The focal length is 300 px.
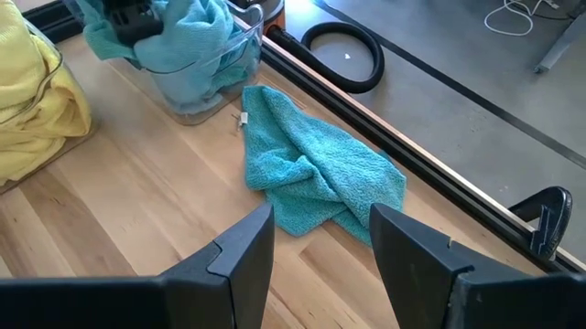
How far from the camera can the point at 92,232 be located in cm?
33.1

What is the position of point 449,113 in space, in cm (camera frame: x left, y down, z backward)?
(-81.9, -27.8, -160.6)

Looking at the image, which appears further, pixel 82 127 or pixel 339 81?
pixel 339 81

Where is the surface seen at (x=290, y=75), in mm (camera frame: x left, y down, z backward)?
(12, -140, -463)

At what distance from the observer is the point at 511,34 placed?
2.013 meters

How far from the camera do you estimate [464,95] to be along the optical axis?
1689mm

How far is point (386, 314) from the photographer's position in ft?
1.003

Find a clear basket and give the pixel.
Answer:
(198, 91)

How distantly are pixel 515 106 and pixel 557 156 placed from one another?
346mm

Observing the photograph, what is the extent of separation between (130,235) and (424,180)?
14.30 inches

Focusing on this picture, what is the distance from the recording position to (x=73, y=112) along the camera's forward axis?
1.207 feet

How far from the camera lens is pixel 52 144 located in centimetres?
36.6

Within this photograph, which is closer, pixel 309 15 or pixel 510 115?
pixel 510 115

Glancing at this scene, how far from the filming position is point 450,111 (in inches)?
63.58

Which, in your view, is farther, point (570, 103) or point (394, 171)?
point (570, 103)

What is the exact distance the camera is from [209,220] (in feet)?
1.134

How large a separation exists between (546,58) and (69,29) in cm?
239.3

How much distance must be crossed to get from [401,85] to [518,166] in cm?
72.4
